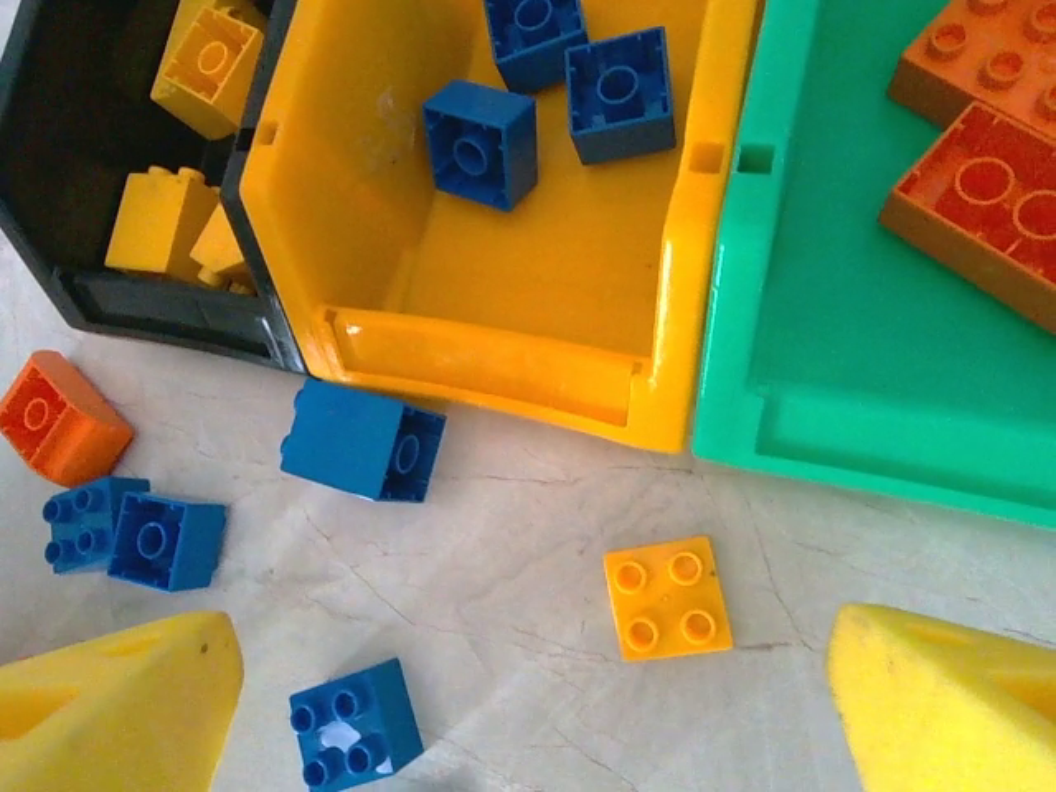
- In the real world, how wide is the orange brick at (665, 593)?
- The orange brick at (665, 593): about 3.1 centimeters.
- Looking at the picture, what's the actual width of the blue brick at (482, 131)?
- I'd put it at 3.6 centimeters.
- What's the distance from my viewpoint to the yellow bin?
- Roughly 21.7 centimeters from the viewpoint.
